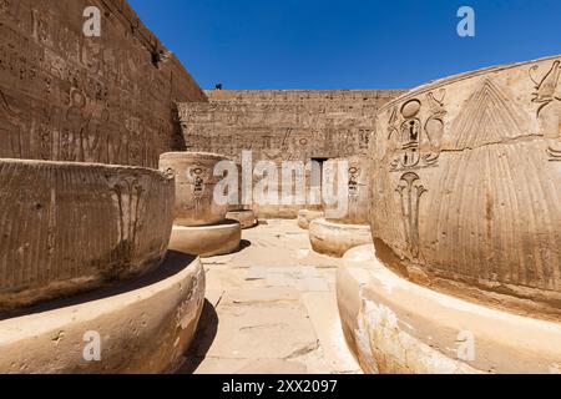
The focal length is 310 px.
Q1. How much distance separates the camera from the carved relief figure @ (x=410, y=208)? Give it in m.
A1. 2.97

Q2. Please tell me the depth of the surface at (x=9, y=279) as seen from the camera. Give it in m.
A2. 2.37

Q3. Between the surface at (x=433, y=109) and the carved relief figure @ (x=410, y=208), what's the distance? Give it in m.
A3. 0.93

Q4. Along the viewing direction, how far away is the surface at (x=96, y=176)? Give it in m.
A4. 2.77

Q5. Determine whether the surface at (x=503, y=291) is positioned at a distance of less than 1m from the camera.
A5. No.

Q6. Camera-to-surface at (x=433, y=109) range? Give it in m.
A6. 2.84

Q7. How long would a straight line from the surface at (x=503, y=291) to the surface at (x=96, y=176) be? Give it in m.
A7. 3.54

